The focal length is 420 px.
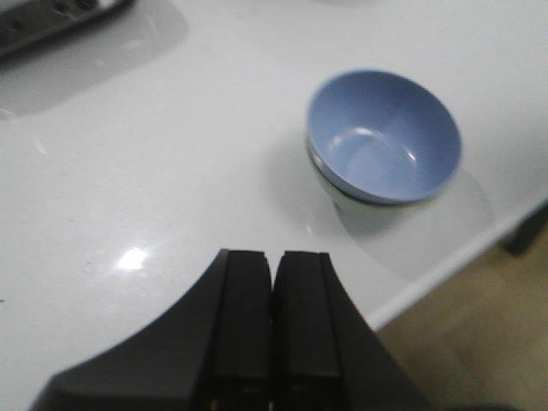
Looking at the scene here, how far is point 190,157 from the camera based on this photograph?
1.450ft

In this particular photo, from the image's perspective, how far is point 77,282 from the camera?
0.371m

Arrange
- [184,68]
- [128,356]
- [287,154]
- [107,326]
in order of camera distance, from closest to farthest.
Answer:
[128,356]
[107,326]
[287,154]
[184,68]

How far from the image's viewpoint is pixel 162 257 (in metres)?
0.380

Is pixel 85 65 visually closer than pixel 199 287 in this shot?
No

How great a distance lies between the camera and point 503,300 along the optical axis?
44.55 inches

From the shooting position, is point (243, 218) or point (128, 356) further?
point (243, 218)

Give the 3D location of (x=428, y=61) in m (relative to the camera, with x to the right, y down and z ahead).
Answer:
(0.183, -0.149, 0.502)

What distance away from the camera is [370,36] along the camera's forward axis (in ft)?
1.746

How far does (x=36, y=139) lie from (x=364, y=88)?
35.6 cm

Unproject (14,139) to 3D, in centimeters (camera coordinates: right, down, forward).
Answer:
(-28.7, -5.1, 46.8)

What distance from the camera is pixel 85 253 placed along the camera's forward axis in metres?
0.386

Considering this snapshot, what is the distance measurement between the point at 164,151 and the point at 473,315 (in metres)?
0.996

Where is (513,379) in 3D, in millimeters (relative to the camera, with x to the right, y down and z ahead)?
(579, 469, 1026)

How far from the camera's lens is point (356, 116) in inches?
16.19

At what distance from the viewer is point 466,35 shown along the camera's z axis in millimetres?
522

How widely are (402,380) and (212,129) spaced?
0.413m

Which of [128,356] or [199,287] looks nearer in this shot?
[128,356]

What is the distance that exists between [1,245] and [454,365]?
103.4 centimetres

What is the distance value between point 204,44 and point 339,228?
0.310 meters

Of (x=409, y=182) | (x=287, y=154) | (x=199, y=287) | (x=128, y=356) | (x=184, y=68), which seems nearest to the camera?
(x=128, y=356)

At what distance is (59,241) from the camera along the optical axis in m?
0.395

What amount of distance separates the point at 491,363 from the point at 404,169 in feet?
2.943
